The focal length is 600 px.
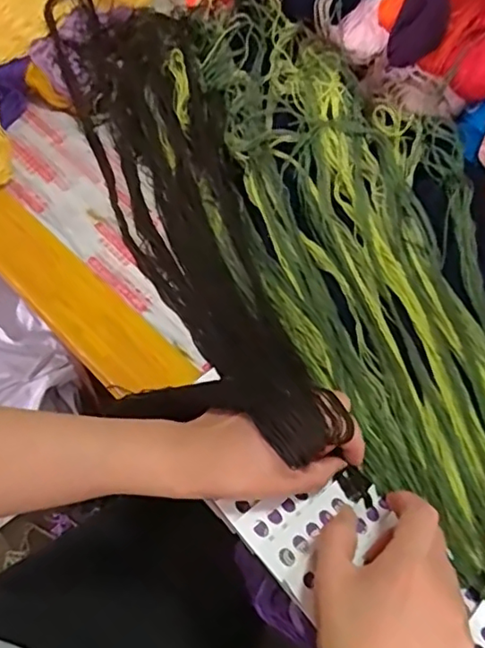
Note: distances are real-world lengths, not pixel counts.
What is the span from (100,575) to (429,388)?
1.184ft

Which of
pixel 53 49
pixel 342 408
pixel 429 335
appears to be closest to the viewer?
pixel 342 408

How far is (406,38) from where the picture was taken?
0.538 m

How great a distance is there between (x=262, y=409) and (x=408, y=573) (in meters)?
0.130

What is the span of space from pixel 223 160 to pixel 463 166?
0.222 metres

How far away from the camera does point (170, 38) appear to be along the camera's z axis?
650 millimetres

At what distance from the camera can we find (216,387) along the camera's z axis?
43.5 cm

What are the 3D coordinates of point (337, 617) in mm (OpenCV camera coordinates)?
(55, 169, 338)

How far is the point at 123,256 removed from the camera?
58.3cm

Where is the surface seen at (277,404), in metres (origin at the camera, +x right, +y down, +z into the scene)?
(0.022, 0.053, 0.388)

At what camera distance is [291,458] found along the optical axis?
376 mm

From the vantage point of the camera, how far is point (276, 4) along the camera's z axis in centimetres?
64.1

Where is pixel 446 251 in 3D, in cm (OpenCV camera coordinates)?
(17.4, -6.0, 53.2)

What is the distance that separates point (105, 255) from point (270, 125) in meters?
0.200

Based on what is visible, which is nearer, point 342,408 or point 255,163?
point 342,408

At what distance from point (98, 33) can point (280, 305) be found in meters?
0.418

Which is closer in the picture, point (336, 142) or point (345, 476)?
point (345, 476)

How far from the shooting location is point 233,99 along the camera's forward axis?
603 millimetres

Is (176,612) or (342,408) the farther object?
(176,612)

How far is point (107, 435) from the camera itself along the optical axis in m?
0.380

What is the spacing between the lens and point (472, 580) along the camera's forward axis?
0.391m

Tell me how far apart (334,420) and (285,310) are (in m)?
0.146

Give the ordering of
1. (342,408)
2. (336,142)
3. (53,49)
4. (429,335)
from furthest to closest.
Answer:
(53,49) → (336,142) → (429,335) → (342,408)
